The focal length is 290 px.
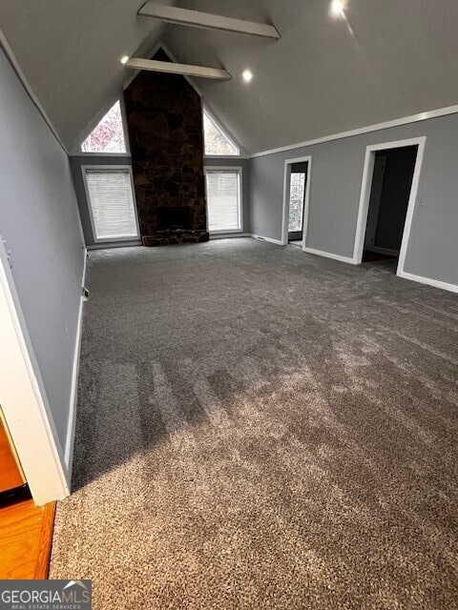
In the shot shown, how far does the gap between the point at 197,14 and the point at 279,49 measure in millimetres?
1192

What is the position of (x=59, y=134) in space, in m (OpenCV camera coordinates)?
(-2.49, -2.51, 4.23)

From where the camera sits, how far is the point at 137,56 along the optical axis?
5.88 metres

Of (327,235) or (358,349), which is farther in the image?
(327,235)

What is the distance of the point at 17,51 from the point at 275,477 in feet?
9.80

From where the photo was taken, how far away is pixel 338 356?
2227mm

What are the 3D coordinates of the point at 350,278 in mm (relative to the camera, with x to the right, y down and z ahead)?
(1803, -389, 4258)

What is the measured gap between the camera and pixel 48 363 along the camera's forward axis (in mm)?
1317

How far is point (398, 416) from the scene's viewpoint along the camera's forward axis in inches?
63.9

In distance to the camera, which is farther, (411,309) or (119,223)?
(119,223)

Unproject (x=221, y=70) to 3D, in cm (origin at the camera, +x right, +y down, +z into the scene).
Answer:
(-13, -432, 527)

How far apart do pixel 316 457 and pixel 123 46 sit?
5.12m

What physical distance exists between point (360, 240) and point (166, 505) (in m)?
4.90

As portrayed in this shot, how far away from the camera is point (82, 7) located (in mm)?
2229

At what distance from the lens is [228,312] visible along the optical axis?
10.3 feet

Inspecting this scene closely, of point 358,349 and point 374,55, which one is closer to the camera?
point 358,349

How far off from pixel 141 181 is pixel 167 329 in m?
5.44

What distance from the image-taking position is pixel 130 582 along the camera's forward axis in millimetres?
924

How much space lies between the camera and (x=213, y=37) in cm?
470

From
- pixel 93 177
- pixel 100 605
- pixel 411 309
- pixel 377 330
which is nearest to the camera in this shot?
pixel 100 605

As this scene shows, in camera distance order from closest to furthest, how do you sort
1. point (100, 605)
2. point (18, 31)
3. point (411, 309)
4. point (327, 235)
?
point (100, 605)
point (18, 31)
point (411, 309)
point (327, 235)

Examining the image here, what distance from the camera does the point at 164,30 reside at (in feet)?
18.3

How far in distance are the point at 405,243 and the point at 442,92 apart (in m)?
1.77
